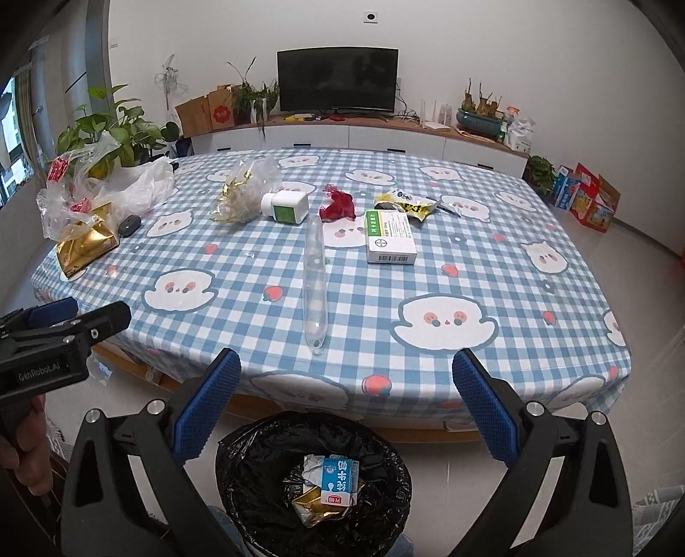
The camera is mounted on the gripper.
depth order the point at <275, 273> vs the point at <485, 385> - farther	The point at <275, 273>
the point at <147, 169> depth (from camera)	0.451 m
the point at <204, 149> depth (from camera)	1.495 m
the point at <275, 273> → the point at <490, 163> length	1.574 m
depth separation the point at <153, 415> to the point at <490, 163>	1.292 m
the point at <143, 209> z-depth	0.418 m
